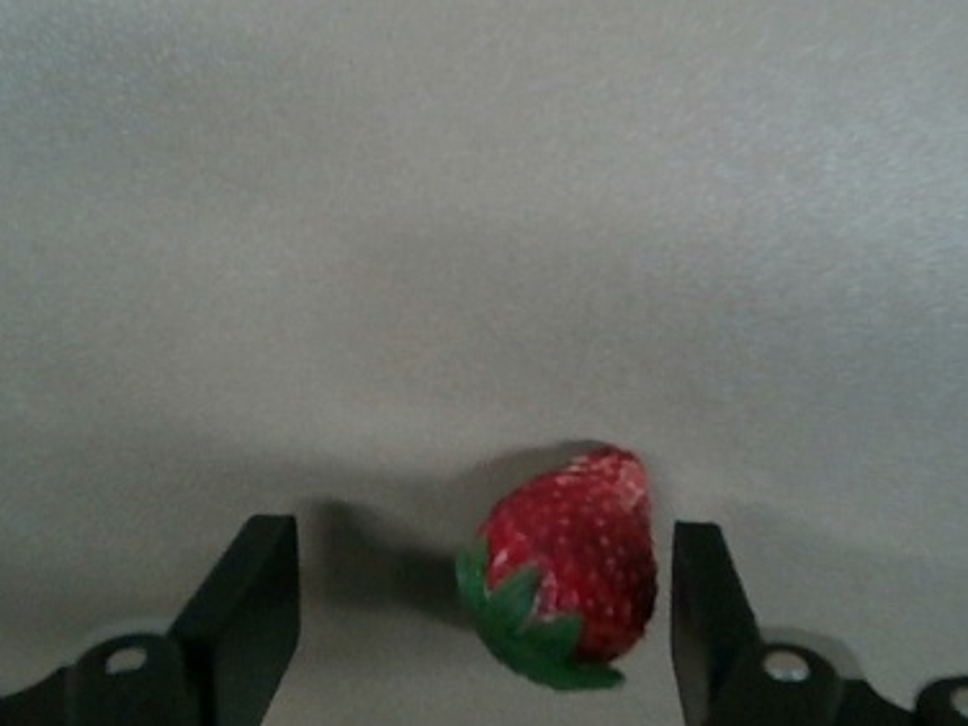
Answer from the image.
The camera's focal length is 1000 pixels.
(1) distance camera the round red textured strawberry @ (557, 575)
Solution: I'd say 14.4 cm.
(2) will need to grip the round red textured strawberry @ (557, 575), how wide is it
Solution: Somewhere near 3.0 cm.
